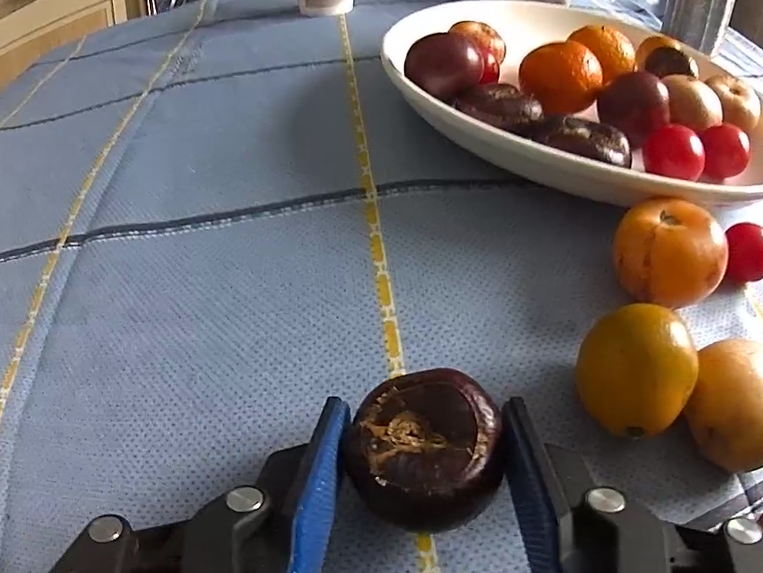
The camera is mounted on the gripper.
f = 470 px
the dark wrinkled fruit_width:
3.8 cm
distance from camera to the white bowl:
16.4 cm
closer to camera (the blue tablecloth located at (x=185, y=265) vs the dark wrinkled fruit):
the dark wrinkled fruit
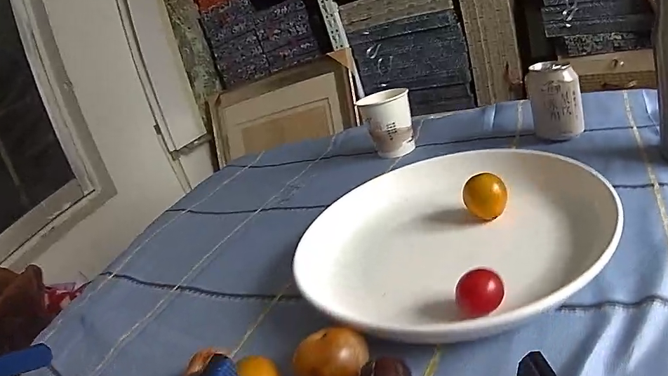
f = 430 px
the small orange fruit located at (x=484, y=196)_width:
3.8 cm
distance from camera to the small red fruit located at (x=478, y=291):
25.4 cm
closer to camera (the paper cup vs the small orange fruit located at (x=484, y=196)):
the small orange fruit
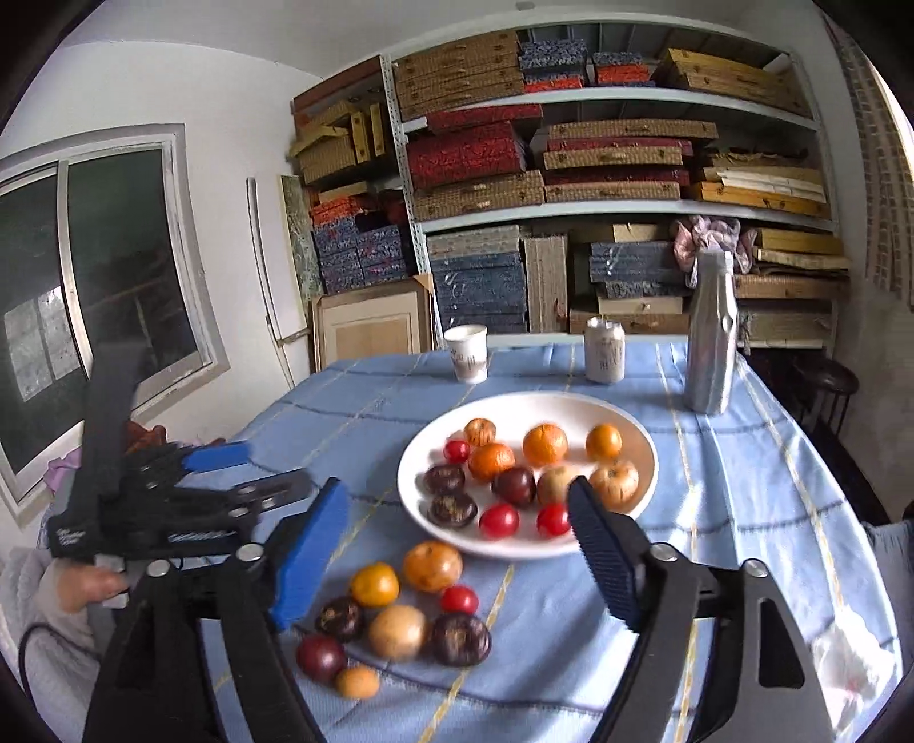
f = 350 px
the paper cup_width:
6.2 cm
distance from camera to the white plate:
41.8 cm
closer to camera (the paper cup vs the dark plum):
the dark plum
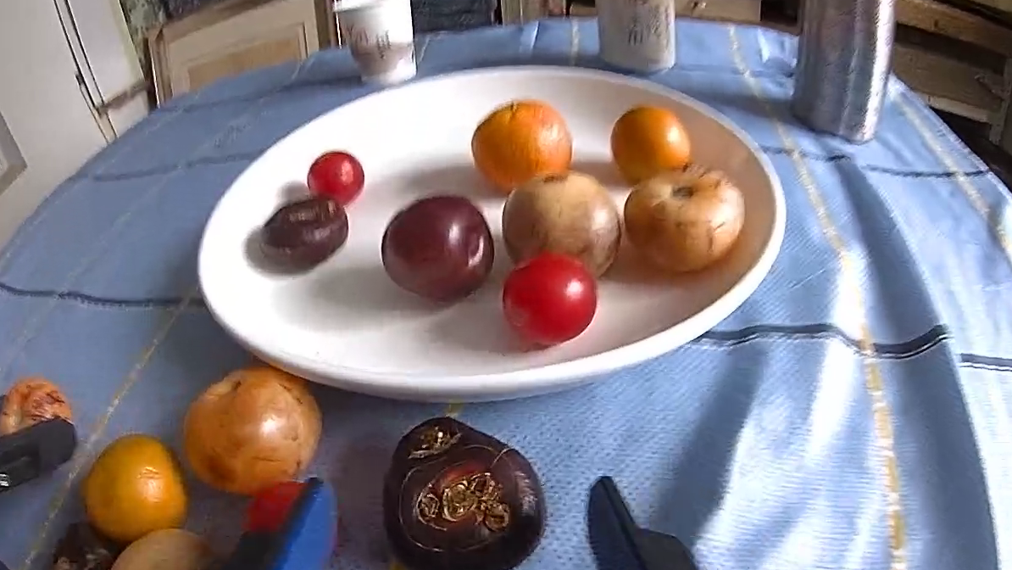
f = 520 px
the dark plum_width:
4.0 cm
distance from camera to the dark plum:
17.5 cm
